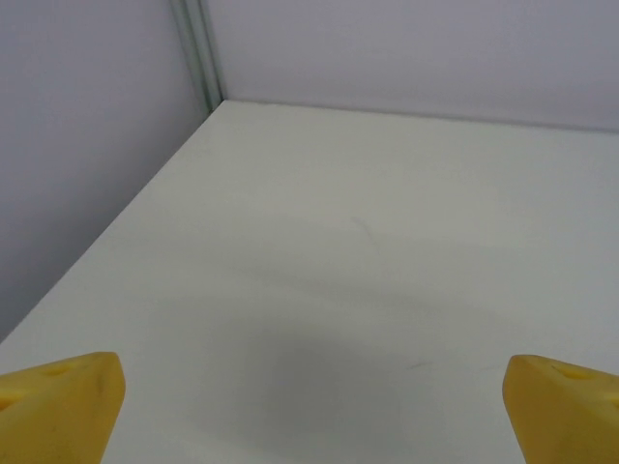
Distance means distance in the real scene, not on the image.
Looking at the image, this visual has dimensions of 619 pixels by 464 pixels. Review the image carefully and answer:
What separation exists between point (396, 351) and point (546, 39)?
379mm

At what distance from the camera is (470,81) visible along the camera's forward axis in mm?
452

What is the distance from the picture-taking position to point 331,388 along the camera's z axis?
237 mm

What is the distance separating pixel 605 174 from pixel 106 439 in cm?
44.4

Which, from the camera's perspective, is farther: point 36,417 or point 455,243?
point 455,243

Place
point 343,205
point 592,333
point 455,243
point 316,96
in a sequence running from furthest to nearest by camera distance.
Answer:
point 316,96 → point 343,205 → point 455,243 → point 592,333

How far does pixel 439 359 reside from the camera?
0.802 ft

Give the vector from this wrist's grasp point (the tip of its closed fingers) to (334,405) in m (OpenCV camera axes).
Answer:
(0.015, 0.071, 0.136)

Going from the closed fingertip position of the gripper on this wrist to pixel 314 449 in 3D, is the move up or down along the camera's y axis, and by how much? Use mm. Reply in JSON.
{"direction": "down", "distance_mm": 88}

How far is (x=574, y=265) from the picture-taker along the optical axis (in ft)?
0.95

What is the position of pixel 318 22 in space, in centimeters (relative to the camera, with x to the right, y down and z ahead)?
(1.5, -25.4, 45.7)

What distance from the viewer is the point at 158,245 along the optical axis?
336 mm

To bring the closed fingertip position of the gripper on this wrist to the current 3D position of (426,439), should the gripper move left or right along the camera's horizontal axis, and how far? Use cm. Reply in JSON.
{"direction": "right", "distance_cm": 6.6}

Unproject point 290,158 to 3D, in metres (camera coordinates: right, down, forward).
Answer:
(-0.017, -0.081, 0.417)

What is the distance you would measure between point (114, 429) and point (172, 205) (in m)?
0.21

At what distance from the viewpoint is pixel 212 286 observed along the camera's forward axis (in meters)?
0.30

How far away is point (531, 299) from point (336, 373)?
0.498 feet

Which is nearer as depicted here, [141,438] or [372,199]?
[141,438]

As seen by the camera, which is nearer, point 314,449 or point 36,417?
point 36,417

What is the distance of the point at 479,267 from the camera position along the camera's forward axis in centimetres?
29.4

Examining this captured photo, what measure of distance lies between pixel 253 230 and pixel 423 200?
159mm

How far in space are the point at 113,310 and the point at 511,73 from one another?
0.48 metres

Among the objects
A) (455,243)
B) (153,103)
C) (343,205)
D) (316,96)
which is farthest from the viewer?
(316,96)

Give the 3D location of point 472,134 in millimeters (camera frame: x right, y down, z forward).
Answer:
(187, -109, 424)

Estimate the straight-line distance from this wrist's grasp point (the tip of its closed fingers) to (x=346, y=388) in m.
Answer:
0.16

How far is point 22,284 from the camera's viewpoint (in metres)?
0.35

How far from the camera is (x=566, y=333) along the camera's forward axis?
0.25 metres
